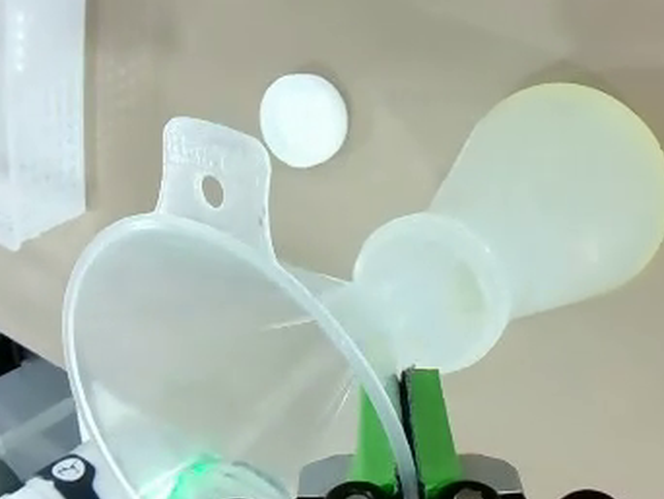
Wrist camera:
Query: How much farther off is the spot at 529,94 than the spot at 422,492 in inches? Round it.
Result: 8 inches.
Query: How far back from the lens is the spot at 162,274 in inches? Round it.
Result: 6 inches.
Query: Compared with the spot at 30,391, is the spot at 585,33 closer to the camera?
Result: Yes.
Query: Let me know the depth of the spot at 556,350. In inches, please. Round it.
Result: 14 inches.
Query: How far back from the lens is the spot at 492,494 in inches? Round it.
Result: 4 inches.
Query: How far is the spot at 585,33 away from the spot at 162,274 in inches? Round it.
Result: 9 inches.
